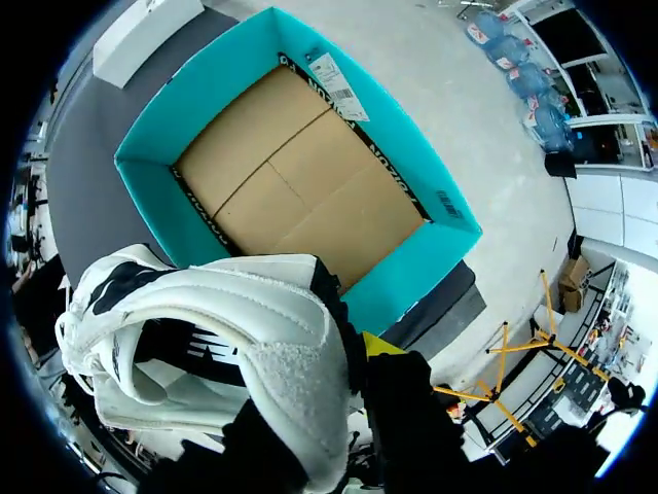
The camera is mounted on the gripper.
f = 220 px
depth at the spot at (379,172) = 33 centimeters
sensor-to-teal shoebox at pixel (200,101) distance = 21 centimeters
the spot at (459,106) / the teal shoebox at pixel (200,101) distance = 145 centimeters
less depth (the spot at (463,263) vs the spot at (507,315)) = the spot at (463,263)
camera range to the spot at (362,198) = 34 centimeters
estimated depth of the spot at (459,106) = 102 centimeters
